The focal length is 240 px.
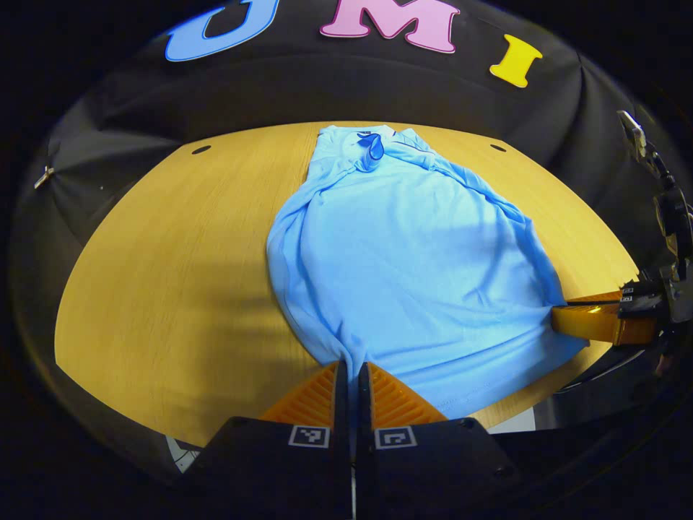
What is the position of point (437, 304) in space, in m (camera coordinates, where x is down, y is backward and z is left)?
(0.039, -0.169, -0.070)

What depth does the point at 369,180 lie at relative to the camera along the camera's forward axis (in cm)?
29.4

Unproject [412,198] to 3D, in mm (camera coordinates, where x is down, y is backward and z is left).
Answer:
(-85, -267, -79)

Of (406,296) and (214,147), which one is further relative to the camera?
(214,147)

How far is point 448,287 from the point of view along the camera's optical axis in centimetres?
18.0

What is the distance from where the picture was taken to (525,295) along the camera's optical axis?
0.171 metres

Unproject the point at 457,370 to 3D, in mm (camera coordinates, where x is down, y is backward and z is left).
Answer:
(87, -132, -76)

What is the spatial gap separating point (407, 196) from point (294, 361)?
0.773ft

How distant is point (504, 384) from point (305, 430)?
0.493 ft

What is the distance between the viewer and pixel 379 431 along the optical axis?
0.060 metres

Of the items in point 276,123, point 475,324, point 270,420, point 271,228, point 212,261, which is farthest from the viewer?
point 276,123

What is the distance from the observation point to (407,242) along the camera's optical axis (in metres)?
0.215

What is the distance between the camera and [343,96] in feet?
1.550

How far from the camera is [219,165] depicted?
358 millimetres

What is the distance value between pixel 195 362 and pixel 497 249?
11.88 inches

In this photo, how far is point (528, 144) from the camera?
22.20 inches

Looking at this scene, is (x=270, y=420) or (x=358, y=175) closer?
(x=270, y=420)

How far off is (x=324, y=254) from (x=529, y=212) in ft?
1.077

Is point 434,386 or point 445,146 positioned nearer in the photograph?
point 434,386

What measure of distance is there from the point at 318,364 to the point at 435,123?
76.0 cm

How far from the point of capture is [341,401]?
0.088 metres

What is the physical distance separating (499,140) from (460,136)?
236mm

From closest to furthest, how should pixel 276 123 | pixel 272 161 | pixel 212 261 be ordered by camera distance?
pixel 212 261 → pixel 272 161 → pixel 276 123
